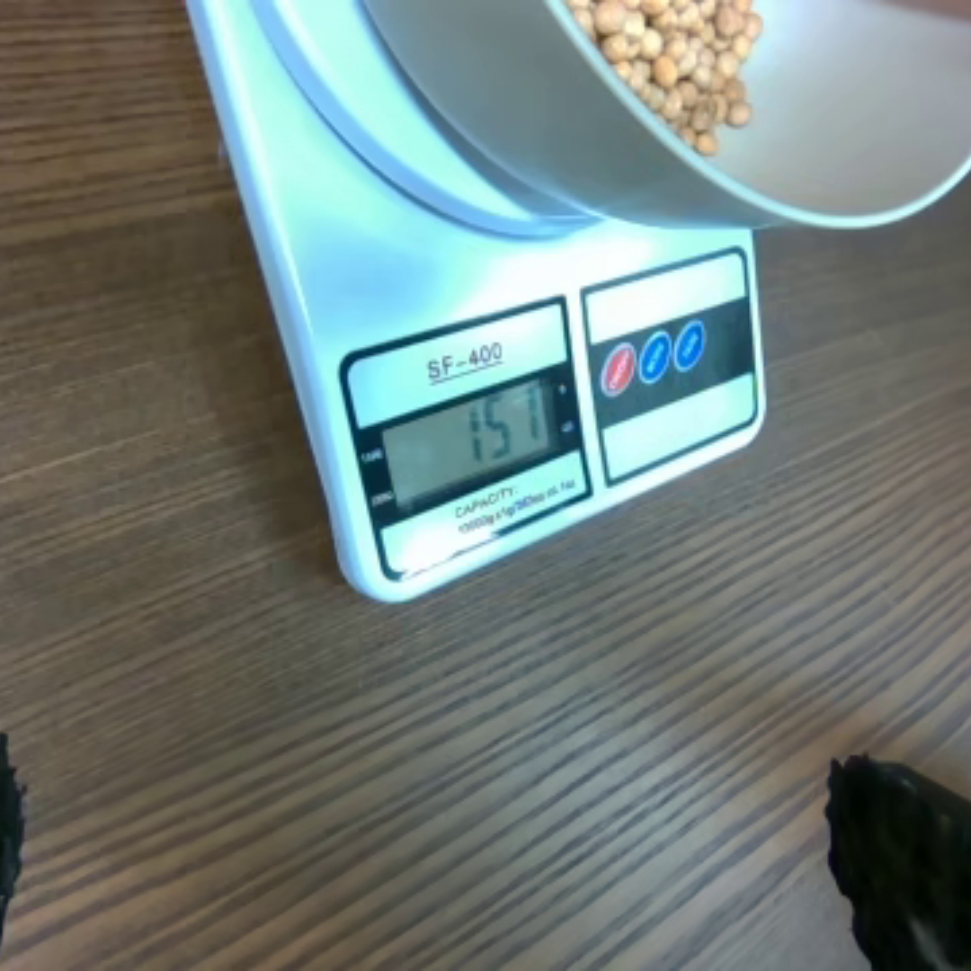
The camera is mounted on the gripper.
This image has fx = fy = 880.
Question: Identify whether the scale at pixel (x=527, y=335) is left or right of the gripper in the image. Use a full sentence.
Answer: Aligning the TCP with the scale requires a shift to the right.

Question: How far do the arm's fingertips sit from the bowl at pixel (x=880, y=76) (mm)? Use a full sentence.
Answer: The distance separating the bowl from the fingertips is 197 millimeters.

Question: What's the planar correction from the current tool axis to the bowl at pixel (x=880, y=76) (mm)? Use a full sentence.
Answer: The in-plane displacement from the gripper axis to the bowl at pixel (x=880, y=76) amounts to 101 millimeters right and 69 millimeters up.

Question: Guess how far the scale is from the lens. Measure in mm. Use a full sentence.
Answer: From the look of it, the scale is 219 millimeters from the camera.

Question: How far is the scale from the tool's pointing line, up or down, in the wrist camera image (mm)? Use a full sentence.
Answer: To line the gripper up with the scale in its own frame, it must move 10 millimeters up.

